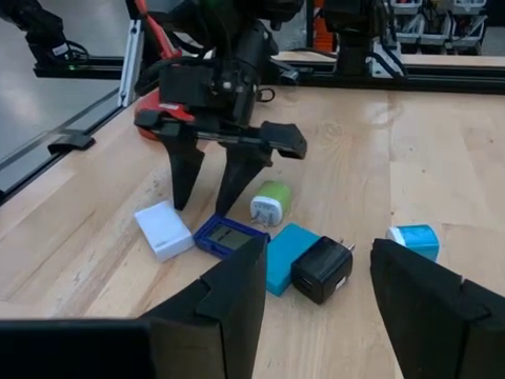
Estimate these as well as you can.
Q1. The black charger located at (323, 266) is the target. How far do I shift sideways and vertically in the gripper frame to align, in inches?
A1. It's 0.7 inches to the right and 3.3 inches down.

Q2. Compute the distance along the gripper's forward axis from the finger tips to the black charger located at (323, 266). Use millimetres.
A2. 121 millimetres more.

